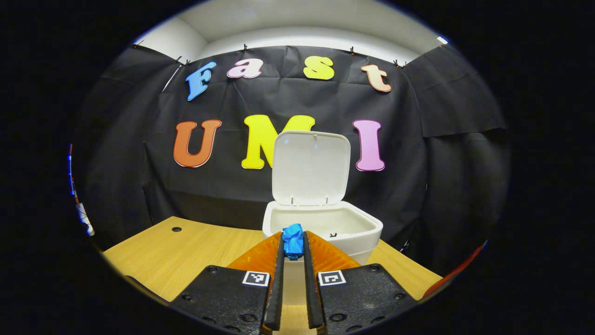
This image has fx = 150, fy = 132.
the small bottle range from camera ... not in view
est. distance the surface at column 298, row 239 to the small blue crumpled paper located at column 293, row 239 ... 0.5 centimetres
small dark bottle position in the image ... not in frame
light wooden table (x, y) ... column 186, row 256
